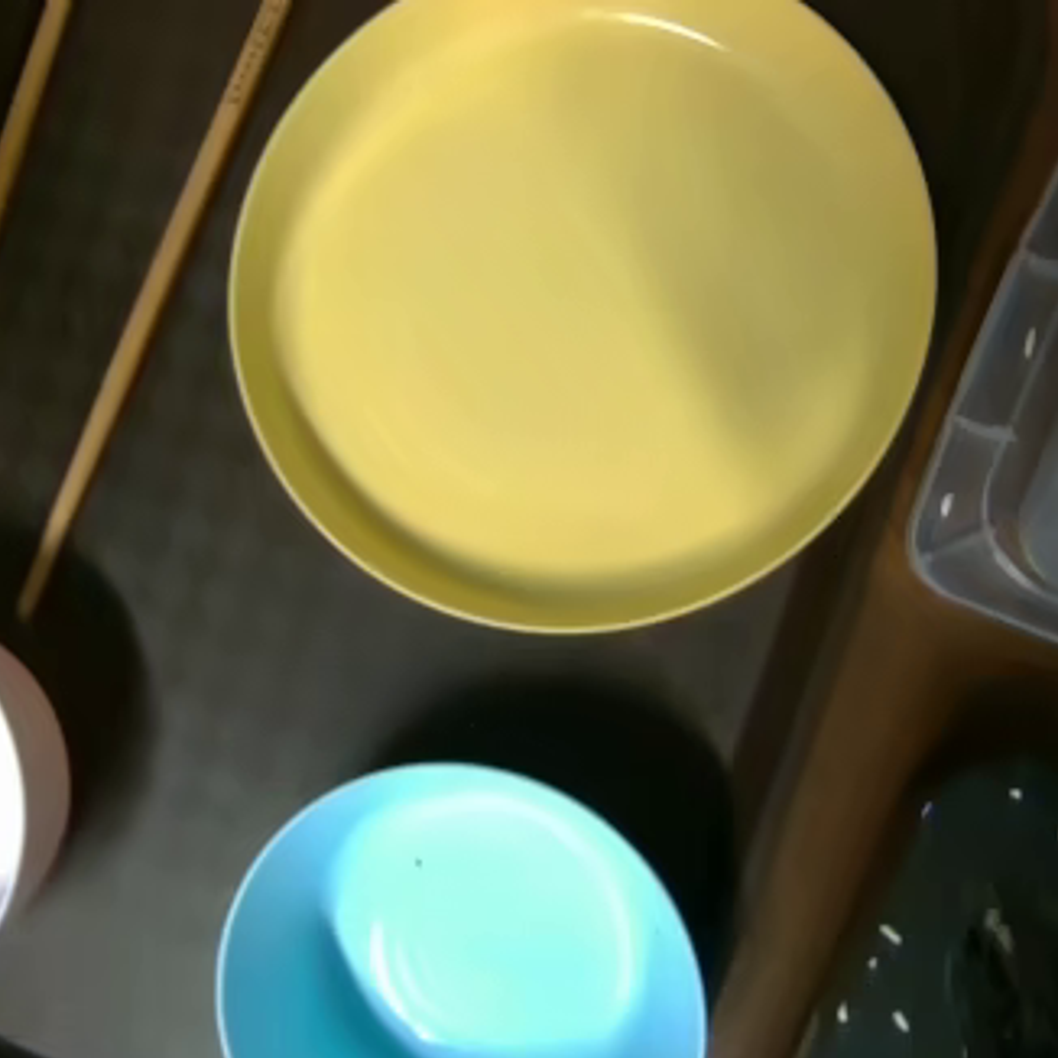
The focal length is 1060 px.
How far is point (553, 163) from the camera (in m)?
0.299
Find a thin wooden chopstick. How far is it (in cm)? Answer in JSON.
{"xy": [202, 180], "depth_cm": 32.0}
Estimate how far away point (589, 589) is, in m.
0.290
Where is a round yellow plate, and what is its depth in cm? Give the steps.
Pixel: (585, 290)
Opposite edges: (232, 316), (929, 316)
Apparent size = 929 - 232 = 697 px
True size ≈ 18.6 cm
Depth = focal length · true size / apparent size = 1060 · 18.6 / 697 = 28.3 cm
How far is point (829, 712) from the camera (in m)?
0.281
